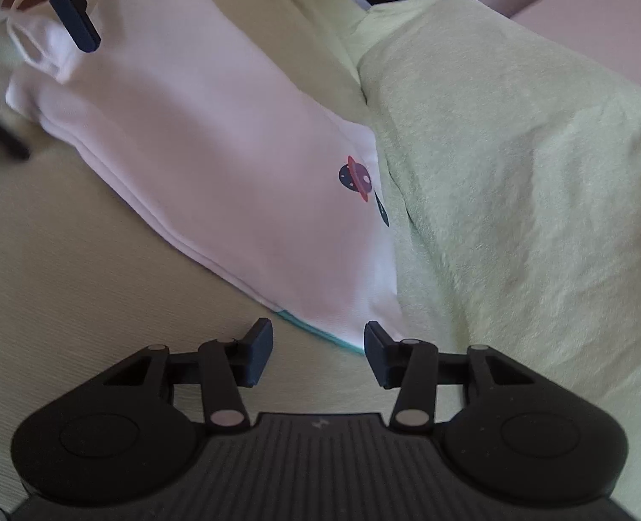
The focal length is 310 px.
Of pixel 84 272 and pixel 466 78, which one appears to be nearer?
pixel 84 272

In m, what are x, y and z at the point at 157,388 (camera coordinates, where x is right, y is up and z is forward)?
(-0.040, -0.032, 0.066)

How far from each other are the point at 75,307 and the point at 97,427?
0.074 meters

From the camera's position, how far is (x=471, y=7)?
1.707 feet

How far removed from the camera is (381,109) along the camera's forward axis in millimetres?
528

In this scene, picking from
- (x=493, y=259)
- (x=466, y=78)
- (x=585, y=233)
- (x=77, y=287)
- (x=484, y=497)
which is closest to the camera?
(x=484, y=497)

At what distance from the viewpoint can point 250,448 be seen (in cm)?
5.0

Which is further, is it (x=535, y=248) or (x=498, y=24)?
(x=498, y=24)

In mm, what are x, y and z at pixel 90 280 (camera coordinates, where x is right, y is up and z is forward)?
(-96, -9, 107)

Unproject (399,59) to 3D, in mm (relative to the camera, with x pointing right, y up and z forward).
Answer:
(173, 436, 577)

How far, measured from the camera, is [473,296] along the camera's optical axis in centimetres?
30.8

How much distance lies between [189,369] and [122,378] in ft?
0.073

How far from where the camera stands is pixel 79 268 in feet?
0.345

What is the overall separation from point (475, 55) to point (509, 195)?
32.0 centimetres

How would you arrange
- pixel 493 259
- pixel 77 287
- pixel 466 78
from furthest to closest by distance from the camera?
pixel 466 78
pixel 493 259
pixel 77 287

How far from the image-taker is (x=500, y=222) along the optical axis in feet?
1.020

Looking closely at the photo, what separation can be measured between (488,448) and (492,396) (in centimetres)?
1.8

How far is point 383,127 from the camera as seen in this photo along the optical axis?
50.3cm

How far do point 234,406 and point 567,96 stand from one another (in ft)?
1.596

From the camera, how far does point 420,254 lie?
0.364 meters

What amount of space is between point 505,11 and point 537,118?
6.462ft

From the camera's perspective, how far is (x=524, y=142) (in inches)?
12.41

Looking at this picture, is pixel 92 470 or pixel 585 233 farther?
pixel 585 233
